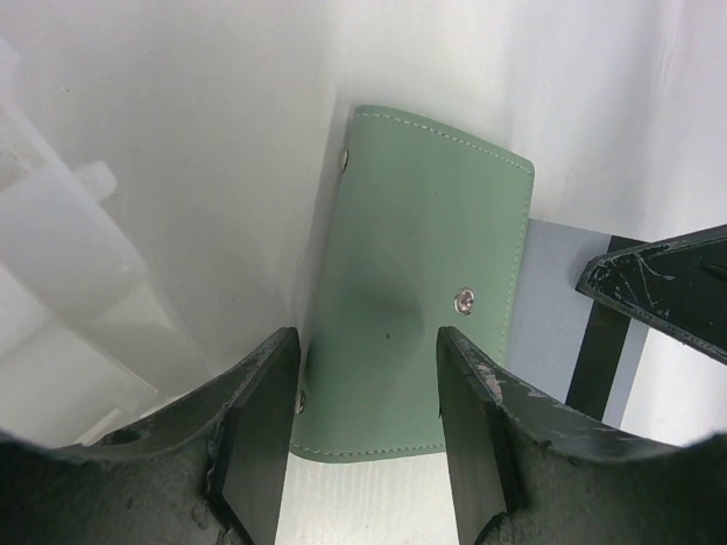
Between the spot at pixel (58, 69) and the spot at pixel (546, 379), which is at greater depth? Reply in plain English. Looks like the spot at pixel (546, 379).
Taking depth into account, what's the distance between the spot at pixel (58, 69) and the spot at pixel (99, 94)? Reply in plain English. Just about 0.009 metres.
Judging from the image, how far is the spot at pixel (54, 370) from the spot at pixel (176, 39)? Reply in plain English. Somewhere around 0.084 metres.
